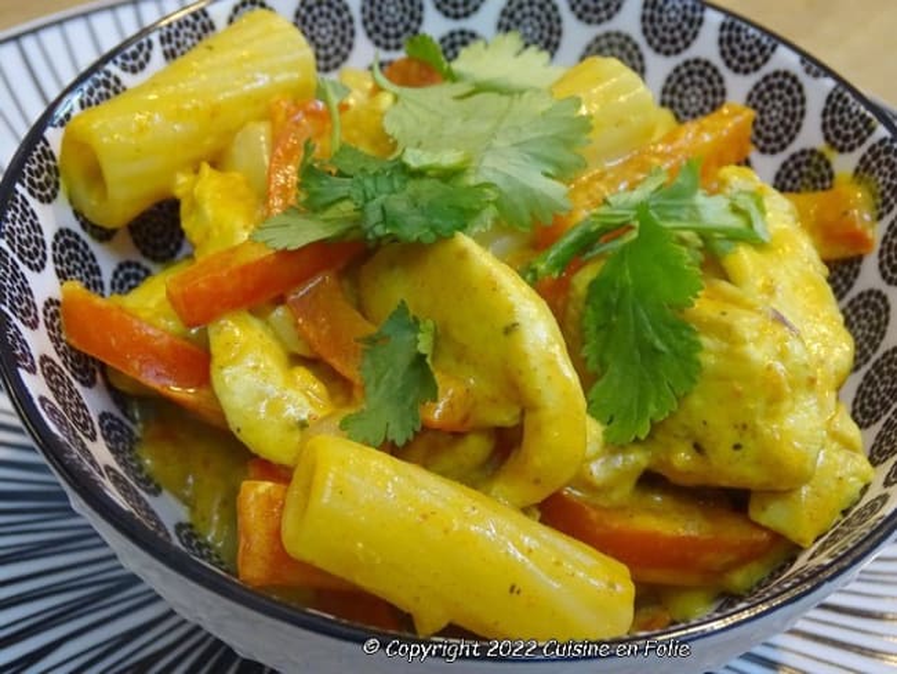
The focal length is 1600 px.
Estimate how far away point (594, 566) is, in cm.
21.6
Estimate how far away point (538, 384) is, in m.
0.22
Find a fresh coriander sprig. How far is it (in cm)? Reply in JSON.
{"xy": [647, 292], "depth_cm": 23.1}
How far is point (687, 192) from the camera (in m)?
0.25
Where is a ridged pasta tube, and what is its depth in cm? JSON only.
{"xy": [447, 549], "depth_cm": 20.8}
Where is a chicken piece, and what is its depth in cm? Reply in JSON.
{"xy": [491, 354], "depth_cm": 22.4}
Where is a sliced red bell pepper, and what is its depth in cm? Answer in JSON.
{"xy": [664, 535], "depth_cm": 23.4}
